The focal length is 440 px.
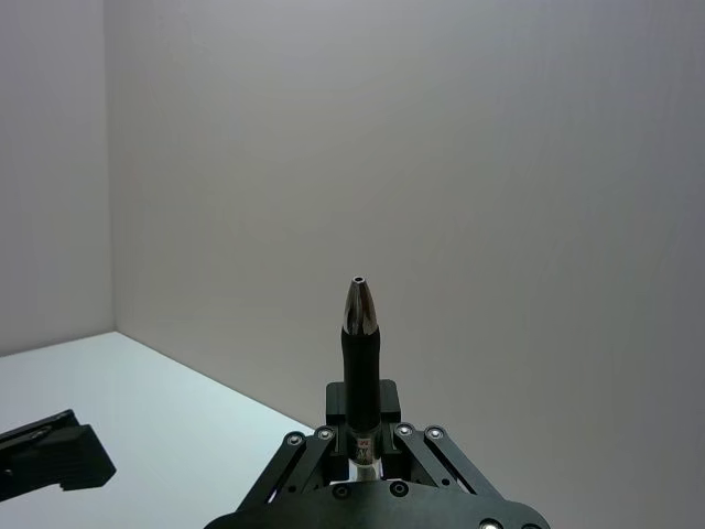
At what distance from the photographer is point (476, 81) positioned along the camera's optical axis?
380 millimetres

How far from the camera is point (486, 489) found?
4.15 inches

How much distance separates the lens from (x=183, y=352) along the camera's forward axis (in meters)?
0.718

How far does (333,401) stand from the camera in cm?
14.2

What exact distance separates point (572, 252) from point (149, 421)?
52.9 centimetres

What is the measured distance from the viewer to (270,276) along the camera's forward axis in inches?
22.49

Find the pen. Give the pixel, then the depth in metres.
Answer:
(361, 342), 0.124 metres

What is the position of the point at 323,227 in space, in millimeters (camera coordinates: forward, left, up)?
(508, 31, 44)

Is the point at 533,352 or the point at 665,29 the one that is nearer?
the point at 665,29

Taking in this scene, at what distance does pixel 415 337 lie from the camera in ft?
1.516

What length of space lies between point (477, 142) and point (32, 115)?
0.632m

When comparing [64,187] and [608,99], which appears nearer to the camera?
[608,99]

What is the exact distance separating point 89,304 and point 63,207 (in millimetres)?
180

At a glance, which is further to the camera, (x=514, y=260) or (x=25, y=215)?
(x=25, y=215)

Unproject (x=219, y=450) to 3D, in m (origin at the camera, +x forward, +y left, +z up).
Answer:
(0.515, 0.155, -0.221)

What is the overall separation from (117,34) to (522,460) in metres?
0.803

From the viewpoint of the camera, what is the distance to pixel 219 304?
2.101 ft

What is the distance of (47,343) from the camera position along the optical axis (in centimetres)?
72.5
